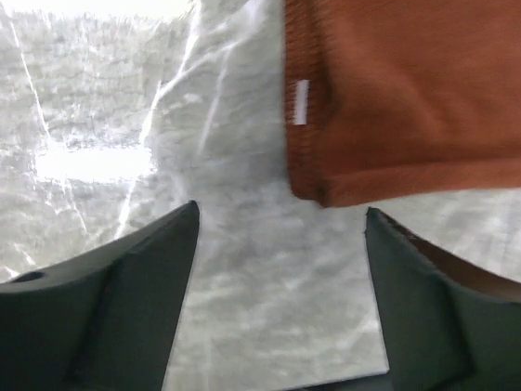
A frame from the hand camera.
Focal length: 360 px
Q: Left/right offset of the towel at pixel (446, 75) with respect to the end effector?
Options: left by 9.4 cm | right by 9.4 cm
A: right by 9.4 cm
Q: Depth to the small white label at pixel (299, 100), please.
Options: 10.8 cm | 20.1 cm
A: 20.1 cm
Q: how far forward must the claw go to be level with the towel at pixel (446, 75)
Options: 10.0 cm | 18.0 cm
A: 10.0 cm
